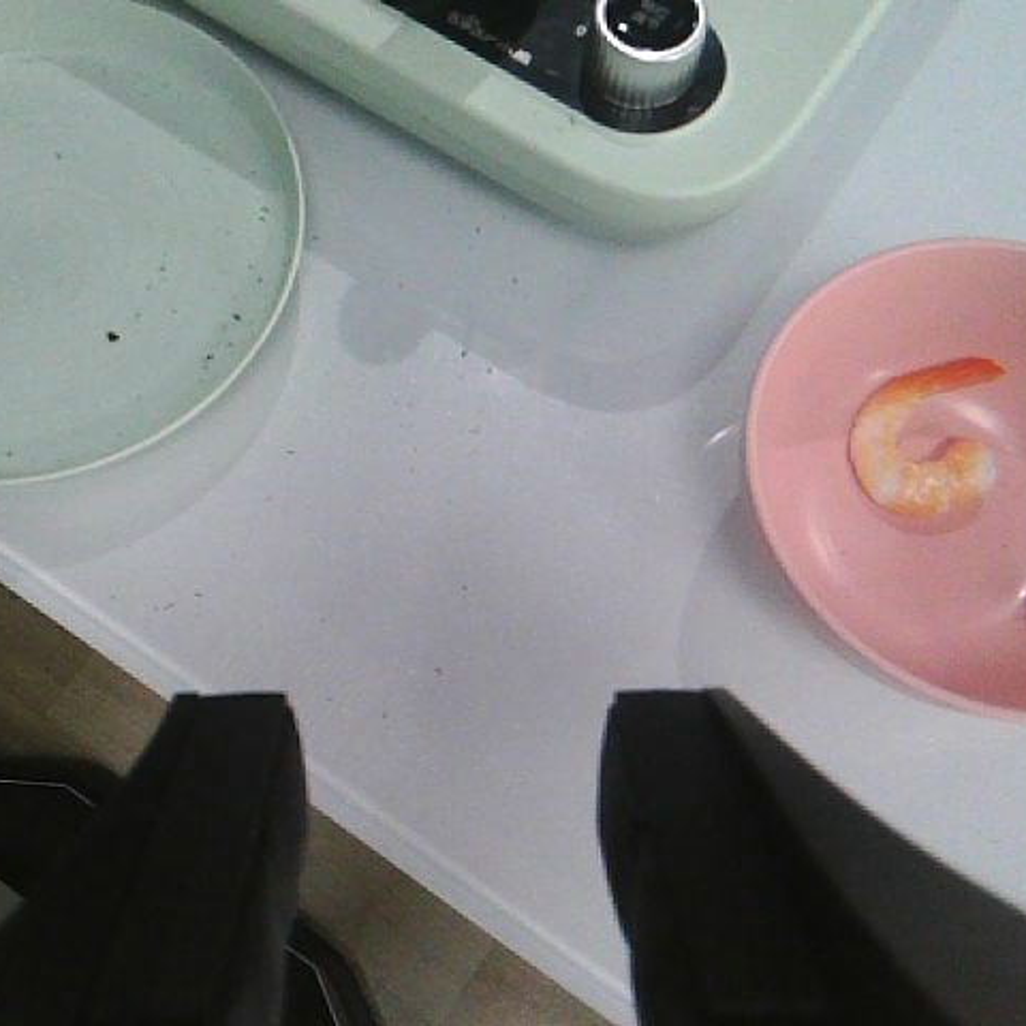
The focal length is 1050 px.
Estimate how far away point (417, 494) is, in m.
0.339
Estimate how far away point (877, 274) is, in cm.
29.9
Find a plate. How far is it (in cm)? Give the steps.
Location: (969, 603)
Edges: (931, 242), (931, 693)
Size in pixels = 693 - 242 = 451 px
Actual size ~ 12.5 cm
Depth = focal length * actual size / size in pixels = 1050 * 12.5 / 451 = 29.1 cm
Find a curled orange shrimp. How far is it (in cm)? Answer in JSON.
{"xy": [950, 482], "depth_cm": 32.5}
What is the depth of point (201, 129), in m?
0.374
